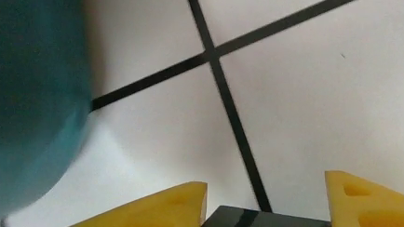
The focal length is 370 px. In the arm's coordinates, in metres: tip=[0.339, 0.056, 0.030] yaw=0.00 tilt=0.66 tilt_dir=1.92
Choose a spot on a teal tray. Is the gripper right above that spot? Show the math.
Teal tray: pixel (12, 20)
Where the gripper would land: (262, 197)
Gap right in the image ≈ -0.058 m
Gap up in the image ≈ 0.045 m
Image right, in the arm's axes = (cos(yaw), sin(yaw)) = (cos(0.00), sin(0.00)) = (1.000, 0.000)
Image up, in the arm's axes = (-sin(yaw), cos(yaw)) = (0.000, 1.000)
Move = gap right * image right + gap up * image up = -0.058 * (1.000, 0.000) + 0.045 * (0.000, 1.000) = (-0.058, 0.045) m
Target = tip + move = (0.339, 0.056) + (-0.058, 0.045) = (0.281, 0.101) m
Length of the move = sqrt((-0.058)^2 + 0.045^2) = 0.073 m
Lined up (within 0.02 m)? 0.073 >= 0.02, so no
